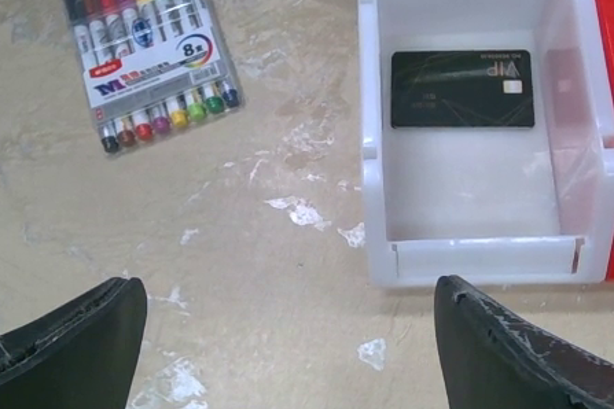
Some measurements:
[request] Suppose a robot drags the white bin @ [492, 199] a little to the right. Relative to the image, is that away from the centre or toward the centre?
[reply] away from the centre
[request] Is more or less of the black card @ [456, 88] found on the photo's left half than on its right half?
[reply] less
